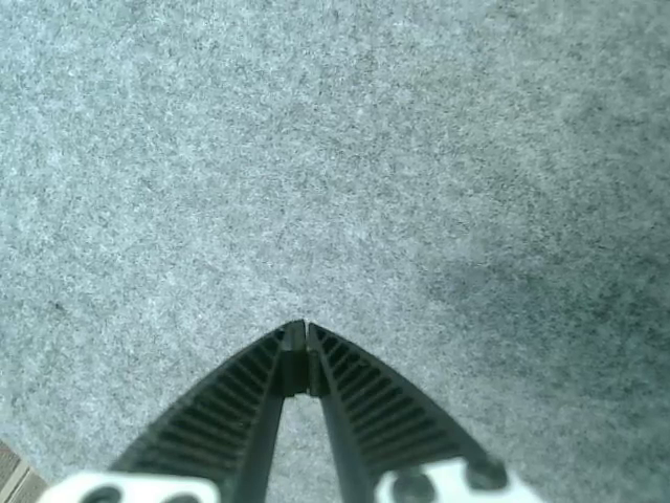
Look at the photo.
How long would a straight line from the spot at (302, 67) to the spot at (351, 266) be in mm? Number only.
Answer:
101
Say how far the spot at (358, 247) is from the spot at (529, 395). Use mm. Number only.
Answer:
100
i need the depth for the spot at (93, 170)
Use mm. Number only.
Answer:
252
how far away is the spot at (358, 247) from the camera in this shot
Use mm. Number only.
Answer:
225
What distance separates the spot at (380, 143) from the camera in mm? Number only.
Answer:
224
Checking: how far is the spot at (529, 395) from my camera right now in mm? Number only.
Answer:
208
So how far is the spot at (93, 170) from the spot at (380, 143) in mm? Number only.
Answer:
152
